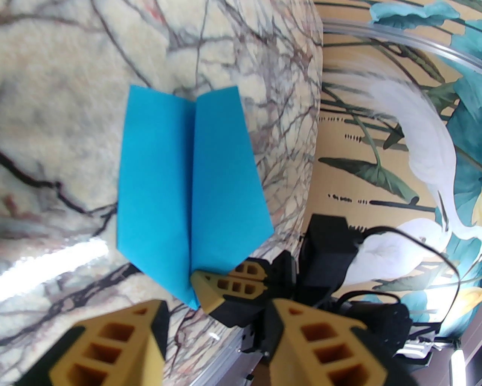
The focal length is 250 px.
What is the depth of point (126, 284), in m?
0.151
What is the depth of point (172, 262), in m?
0.190
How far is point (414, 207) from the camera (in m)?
0.584
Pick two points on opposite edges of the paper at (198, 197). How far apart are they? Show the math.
Actual size ≈ 8.8 cm
Edge pixels: (118, 197), (263, 198)
Size in the image = sqrt((263 - 118)^2 + (198 - 197)^2) = 145 px
